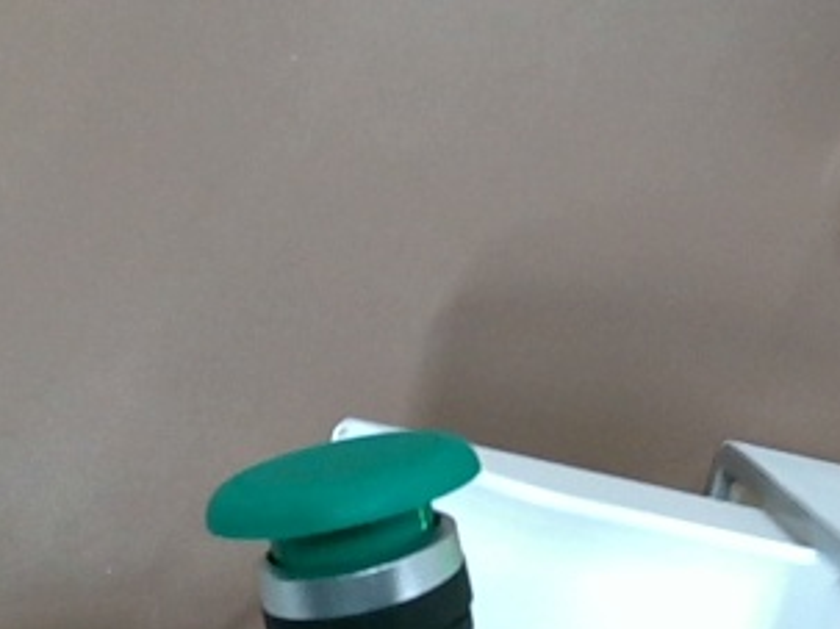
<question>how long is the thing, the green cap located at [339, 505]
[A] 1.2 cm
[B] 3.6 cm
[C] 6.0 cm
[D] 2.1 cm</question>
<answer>[B] 3.6 cm</answer>
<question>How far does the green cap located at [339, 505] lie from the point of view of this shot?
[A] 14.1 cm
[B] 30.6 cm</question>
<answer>[A] 14.1 cm</answer>
